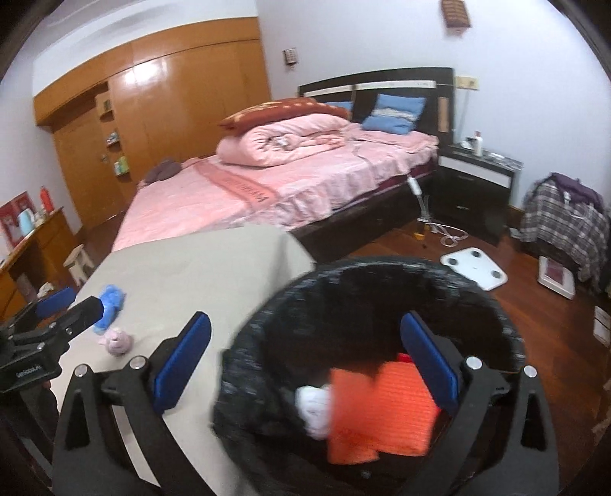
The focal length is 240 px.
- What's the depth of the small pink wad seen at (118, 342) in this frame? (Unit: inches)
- about 9.7 in
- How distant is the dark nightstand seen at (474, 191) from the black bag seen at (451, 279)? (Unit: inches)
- about 44.3 in
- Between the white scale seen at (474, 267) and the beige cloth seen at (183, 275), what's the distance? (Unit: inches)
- about 46.4 in
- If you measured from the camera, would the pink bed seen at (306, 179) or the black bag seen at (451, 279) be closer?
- the black bag
